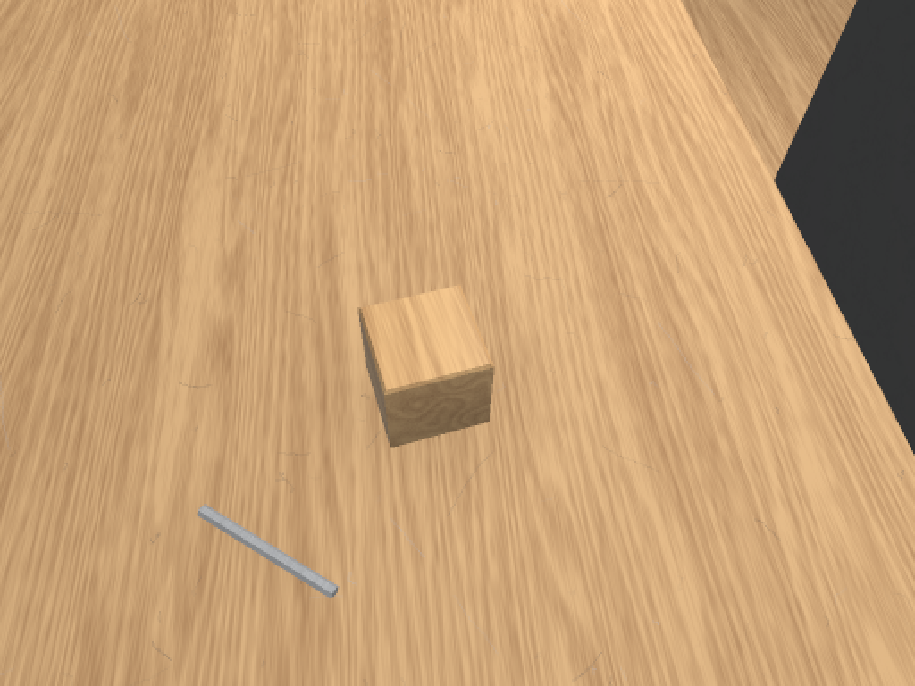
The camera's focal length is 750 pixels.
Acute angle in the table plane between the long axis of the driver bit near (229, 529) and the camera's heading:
61 degrees
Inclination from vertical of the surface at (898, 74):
0 degrees
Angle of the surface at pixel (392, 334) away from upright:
90 degrees
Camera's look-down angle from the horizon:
54 degrees
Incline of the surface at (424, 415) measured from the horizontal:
90 degrees
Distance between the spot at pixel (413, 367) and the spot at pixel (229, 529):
4.0 inches
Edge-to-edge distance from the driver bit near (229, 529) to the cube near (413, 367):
2.5 inches
